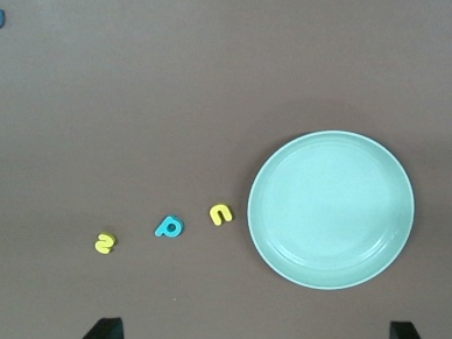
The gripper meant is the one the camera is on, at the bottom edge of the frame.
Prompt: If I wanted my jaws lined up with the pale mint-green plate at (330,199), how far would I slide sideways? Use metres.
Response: Lining my fingers up with the pale mint-green plate at (330,199) takes a sideways move of 0.063 m right.

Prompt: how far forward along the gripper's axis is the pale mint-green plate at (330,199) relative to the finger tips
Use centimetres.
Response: Projected onto the approach axis, the distance from the fingertips to the pale mint-green plate at (330,199) comes to 38.8 cm.

